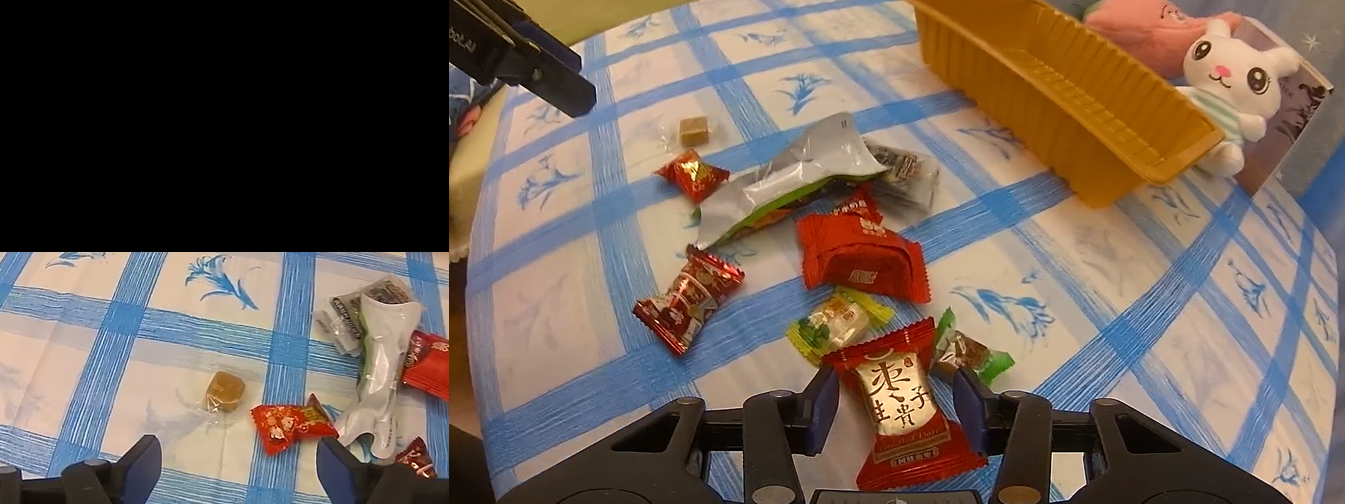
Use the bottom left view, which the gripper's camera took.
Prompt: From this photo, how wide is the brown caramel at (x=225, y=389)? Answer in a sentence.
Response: My estimate is 2.3 centimetres.

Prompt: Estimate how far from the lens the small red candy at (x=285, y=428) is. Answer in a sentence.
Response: The depth is 23.8 centimetres.

